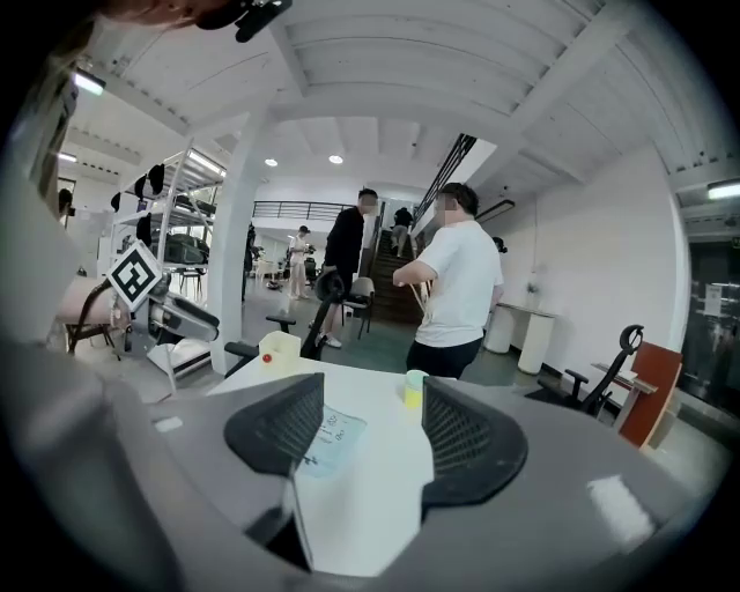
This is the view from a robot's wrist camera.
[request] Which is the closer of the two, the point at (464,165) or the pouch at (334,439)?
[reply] The pouch at (334,439).
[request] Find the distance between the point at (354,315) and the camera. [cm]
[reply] 320.2cm.
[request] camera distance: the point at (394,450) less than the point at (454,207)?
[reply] Yes.
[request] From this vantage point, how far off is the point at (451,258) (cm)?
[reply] 70.6cm.
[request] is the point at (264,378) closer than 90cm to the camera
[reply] Yes.
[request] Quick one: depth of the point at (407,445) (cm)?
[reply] 32.3cm.
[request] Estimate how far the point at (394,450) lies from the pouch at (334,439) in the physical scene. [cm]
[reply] 14.0cm.
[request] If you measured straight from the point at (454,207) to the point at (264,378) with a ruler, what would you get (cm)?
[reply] 111.0cm.
